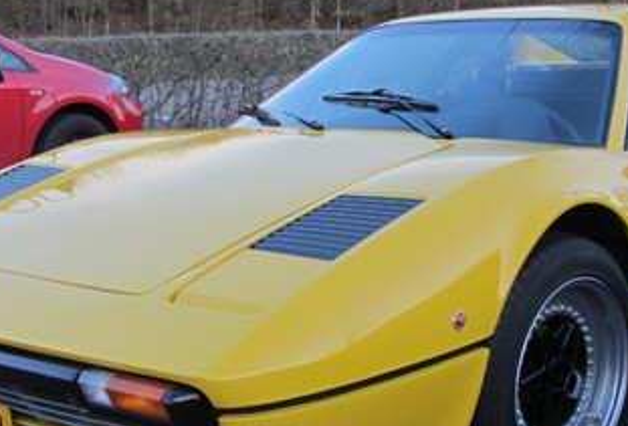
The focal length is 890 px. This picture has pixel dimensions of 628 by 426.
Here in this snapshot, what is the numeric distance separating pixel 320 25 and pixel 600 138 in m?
37.4

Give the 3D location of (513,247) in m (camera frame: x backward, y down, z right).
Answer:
(-2.02, 0.08, 0.46)

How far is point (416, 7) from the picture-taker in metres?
41.3

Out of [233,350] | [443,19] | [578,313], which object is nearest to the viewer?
[233,350]

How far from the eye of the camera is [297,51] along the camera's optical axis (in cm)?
909

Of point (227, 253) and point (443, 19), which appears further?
point (443, 19)

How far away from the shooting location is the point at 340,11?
3962 centimetres

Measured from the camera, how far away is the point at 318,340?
1.69m

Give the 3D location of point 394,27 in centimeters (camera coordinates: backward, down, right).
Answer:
(-349, -74, 32)

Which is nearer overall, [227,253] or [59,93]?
[227,253]

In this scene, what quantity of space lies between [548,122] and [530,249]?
0.75 meters

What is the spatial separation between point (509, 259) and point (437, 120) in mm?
884

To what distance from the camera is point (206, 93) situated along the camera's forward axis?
839 cm

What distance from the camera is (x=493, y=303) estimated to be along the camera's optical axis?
76.4 inches

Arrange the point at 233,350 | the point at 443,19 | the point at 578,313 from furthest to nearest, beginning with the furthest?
the point at 443,19
the point at 578,313
the point at 233,350

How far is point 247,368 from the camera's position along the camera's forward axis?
5.31 feet

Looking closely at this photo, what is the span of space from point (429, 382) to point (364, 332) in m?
0.20

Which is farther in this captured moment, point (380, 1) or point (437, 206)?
point (380, 1)

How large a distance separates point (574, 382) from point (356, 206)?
799 mm

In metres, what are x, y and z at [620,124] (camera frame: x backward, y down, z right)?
(-2.61, -0.27, 0.92)

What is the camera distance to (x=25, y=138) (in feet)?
19.7

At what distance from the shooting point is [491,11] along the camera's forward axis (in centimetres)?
330

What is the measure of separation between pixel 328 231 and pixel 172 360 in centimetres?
50
